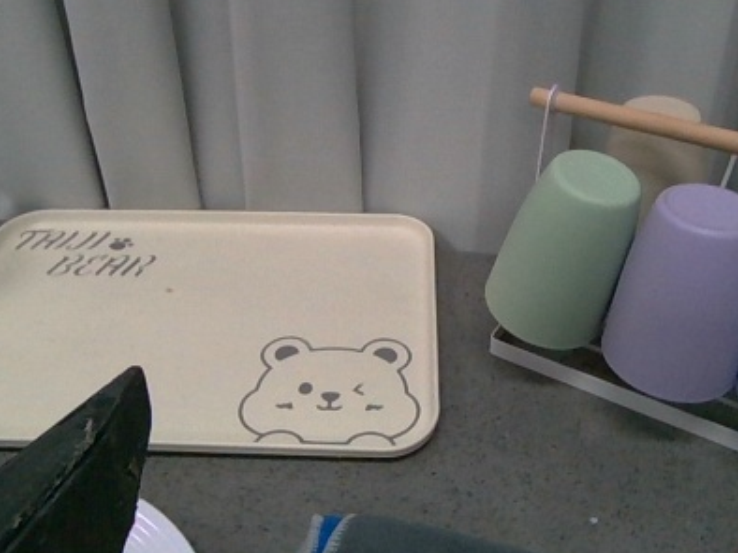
What forward distance along the gripper's pointing direction separates the fingertips from the cup rack @ (645, 117)? (Use n/a if it's out of view.)

Approximately 36.7 centimeters.

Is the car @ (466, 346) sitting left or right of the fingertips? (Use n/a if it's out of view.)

n/a

